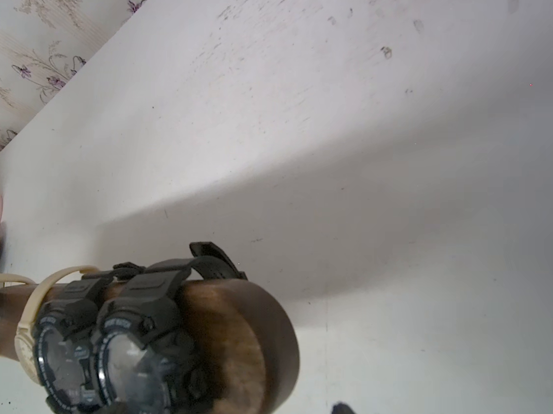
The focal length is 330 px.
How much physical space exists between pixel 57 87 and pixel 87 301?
19.20 inches

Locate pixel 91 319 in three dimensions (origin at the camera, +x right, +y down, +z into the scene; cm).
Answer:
(-8.3, 4.7, 13.4)

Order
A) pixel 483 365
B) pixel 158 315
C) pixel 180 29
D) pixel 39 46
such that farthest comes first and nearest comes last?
pixel 39 46 > pixel 180 29 > pixel 483 365 > pixel 158 315

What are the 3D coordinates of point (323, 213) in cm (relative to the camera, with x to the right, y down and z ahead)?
(2.6, 0.4, 20.0)

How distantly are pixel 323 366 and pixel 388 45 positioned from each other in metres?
0.170

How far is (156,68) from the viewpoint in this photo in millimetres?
329

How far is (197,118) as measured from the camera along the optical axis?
277 millimetres

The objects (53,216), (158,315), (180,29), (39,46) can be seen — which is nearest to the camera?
(158,315)

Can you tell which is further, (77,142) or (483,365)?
(77,142)

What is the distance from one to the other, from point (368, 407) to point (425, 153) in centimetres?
11.9

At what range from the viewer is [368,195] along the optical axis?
189 mm

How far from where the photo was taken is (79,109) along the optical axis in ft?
1.333

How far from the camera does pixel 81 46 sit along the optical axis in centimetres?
44.1

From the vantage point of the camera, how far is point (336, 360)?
17.5 centimetres

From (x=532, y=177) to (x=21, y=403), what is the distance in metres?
0.480

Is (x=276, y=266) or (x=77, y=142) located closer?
(x=276, y=266)

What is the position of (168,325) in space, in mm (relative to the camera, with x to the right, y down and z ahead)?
(-38, 39, 111)

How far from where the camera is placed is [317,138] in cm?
21.4

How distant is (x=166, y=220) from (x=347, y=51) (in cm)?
17.2

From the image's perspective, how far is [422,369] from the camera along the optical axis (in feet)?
0.515

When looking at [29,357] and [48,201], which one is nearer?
[29,357]

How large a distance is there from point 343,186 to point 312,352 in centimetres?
8.8

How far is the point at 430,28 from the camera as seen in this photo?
198 millimetres
